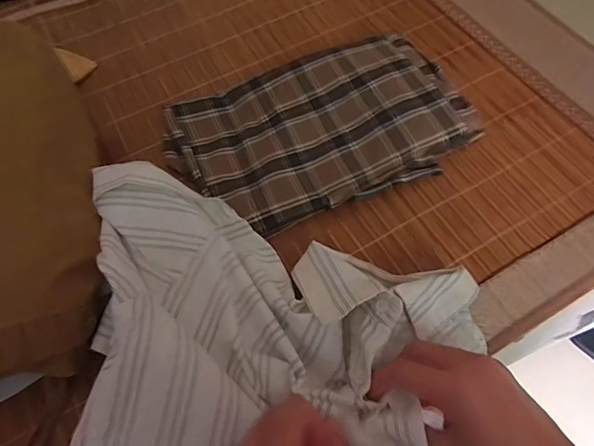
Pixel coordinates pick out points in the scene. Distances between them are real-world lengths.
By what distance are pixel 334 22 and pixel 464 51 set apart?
0.626 ft

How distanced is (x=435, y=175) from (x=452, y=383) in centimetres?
25.9

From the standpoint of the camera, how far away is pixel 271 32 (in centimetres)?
56.0

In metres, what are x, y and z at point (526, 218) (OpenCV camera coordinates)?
(0.255, -0.005, 0.422)

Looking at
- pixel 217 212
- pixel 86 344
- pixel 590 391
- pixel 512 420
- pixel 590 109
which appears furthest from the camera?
pixel 590 391

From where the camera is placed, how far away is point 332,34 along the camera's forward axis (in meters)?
0.552

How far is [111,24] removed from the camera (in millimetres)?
577

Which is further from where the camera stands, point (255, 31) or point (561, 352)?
point (561, 352)

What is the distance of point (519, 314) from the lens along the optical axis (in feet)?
1.244

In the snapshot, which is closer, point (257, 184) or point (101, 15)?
point (257, 184)

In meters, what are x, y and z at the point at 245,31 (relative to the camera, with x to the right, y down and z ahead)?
(-0.077, -0.287, 0.568)

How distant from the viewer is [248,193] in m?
0.424

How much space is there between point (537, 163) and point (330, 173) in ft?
0.819

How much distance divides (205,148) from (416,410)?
35.7cm

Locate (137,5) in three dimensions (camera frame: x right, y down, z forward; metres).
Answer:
(-0.248, -0.338, 0.590)

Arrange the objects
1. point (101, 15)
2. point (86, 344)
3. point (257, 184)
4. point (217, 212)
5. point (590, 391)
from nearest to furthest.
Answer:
point (86, 344) < point (217, 212) < point (257, 184) < point (101, 15) < point (590, 391)

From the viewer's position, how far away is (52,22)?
574 mm

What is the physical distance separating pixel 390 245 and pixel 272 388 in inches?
7.52

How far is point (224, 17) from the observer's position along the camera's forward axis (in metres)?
0.580

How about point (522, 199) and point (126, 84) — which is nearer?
point (522, 199)

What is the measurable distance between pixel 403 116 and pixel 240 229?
224 millimetres

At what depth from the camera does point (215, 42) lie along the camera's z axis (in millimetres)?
562

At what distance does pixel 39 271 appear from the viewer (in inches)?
12.31
